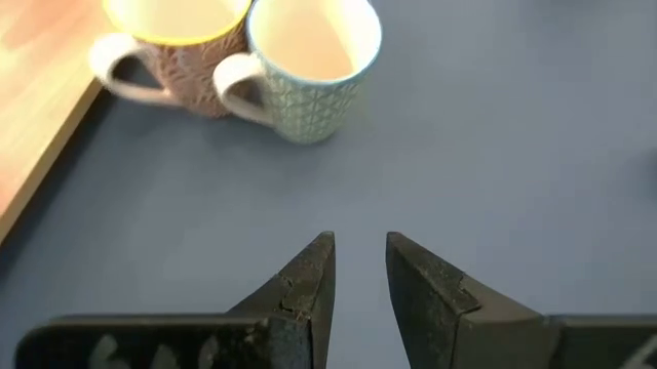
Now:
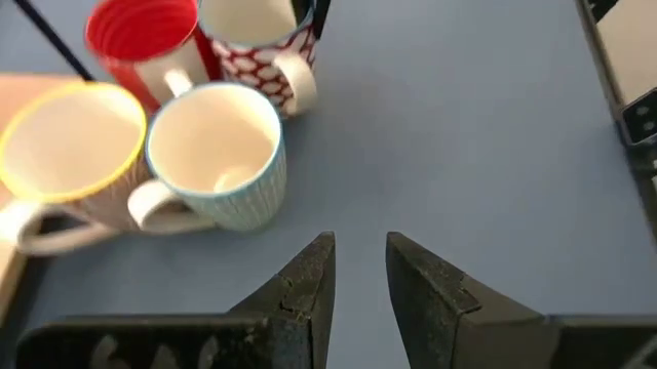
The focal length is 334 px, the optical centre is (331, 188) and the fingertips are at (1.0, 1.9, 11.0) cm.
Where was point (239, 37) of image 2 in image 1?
out of view
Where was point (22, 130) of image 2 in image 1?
out of view
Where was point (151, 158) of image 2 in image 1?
[251, 28]
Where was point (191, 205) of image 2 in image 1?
[273, 89]
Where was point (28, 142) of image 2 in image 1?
out of view
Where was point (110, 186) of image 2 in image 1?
[206, 44]
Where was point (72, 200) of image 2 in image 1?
[168, 46]
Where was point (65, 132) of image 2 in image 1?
out of view
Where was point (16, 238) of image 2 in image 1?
[107, 69]
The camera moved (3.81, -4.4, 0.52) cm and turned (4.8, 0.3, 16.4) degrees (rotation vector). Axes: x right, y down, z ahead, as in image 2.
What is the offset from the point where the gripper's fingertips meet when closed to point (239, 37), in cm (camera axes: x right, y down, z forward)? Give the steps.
In image 1: out of view, so can't triangulate
Estimated depth: about 26.8 cm
Right of the camera = (x - centre x) * depth / focal length = (239 - 331) * 26.8 / 334 = -7.4 cm
Down from the camera = (y - centre y) * depth / focal length = (37 - 188) * 26.8 / 334 = -12.1 cm
From the fingertips = (right, down, depth) - fingertips = (-7.4, -12.1, 26.8) - (1.0, 1.9, 11.0) = (-8.4, -14.0, 15.8) cm
Is that point where the fingertips would close? no
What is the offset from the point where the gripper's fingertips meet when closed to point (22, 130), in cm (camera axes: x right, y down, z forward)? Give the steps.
In image 1: out of view, so can't triangulate
Estimated depth: about 20.8 cm
Right of the camera: about -19.5 cm
Down from the camera: about -3.6 cm
From the fingertips = (right, down, depth) - fingertips = (-19.5, -3.6, 20.8) - (1.0, 1.9, 11.0) = (-20.5, -5.5, 9.8) cm
Is that point where the fingertips would close? no
